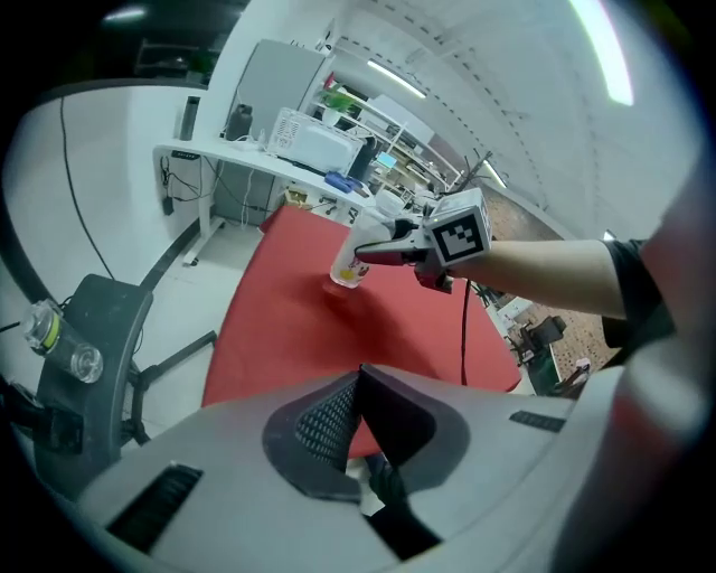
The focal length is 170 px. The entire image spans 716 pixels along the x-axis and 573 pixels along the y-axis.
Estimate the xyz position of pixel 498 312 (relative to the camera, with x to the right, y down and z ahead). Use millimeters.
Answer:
(3185, 644, 3219)

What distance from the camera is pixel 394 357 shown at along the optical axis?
0.305 m

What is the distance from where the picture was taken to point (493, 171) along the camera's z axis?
3083 millimetres

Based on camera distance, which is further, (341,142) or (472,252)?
(341,142)

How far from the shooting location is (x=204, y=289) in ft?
2.655

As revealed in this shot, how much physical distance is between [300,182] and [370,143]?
5.502 ft

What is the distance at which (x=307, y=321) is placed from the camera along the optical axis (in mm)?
267

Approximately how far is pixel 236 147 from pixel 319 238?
0.740m

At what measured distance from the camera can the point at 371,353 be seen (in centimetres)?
28.8

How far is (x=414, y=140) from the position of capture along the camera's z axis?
3309 millimetres

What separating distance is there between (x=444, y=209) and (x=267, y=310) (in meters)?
0.293

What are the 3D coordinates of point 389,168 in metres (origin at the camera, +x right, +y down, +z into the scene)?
(0.567, -2.184, 2.777)

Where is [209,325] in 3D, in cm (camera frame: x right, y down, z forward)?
(-80.3, 21.7, 72.0)

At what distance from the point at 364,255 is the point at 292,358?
0.618 ft

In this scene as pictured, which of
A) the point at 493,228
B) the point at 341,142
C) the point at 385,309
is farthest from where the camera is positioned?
the point at 493,228

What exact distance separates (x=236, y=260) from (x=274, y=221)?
92.3 cm

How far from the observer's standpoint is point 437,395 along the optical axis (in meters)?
0.065

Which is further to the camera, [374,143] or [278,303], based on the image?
[374,143]

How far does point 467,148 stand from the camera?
11.055 feet

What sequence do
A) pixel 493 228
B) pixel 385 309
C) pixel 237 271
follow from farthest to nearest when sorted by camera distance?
pixel 493 228, pixel 237 271, pixel 385 309

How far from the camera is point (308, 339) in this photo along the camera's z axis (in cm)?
24.8

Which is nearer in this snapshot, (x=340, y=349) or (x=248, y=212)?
(x=340, y=349)

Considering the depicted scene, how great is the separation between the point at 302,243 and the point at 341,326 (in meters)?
0.228
